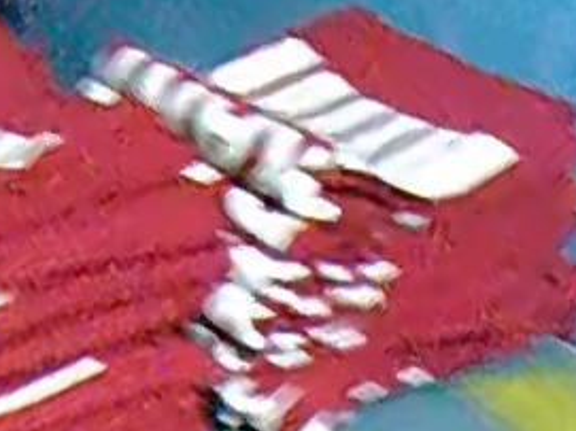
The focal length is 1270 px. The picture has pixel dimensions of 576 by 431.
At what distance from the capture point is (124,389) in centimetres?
69.0

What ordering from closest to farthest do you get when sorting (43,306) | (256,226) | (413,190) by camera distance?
(43,306) → (256,226) → (413,190)

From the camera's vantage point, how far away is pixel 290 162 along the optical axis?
72.2 centimetres

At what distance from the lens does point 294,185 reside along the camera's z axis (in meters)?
0.73

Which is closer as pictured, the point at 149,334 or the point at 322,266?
the point at 149,334

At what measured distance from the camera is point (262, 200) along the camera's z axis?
751 mm

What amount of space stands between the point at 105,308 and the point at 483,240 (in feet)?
0.89

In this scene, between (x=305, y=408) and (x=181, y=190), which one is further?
(x=305, y=408)

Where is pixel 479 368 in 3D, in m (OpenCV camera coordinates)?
(0.125, 0.101, 0.847)

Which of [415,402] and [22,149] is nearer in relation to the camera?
[22,149]

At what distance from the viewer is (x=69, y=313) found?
65.8 centimetres

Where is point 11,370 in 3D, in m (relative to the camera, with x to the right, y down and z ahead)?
(-0.143, 0.080, 0.646)

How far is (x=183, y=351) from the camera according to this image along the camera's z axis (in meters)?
0.72

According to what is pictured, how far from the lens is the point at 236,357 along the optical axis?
74.3 cm

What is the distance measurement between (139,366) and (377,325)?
0.577 feet

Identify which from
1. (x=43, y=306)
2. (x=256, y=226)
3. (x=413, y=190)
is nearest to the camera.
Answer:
(x=43, y=306)

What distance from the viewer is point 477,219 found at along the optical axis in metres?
0.82

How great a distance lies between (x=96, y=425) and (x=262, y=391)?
11.8 cm

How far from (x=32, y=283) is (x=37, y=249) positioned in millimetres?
18

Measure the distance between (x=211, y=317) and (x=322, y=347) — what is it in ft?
0.30

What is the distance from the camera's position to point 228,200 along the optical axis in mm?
733

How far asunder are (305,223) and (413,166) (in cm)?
12.5

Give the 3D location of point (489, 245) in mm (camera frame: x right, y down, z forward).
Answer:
(128, 20, 826)
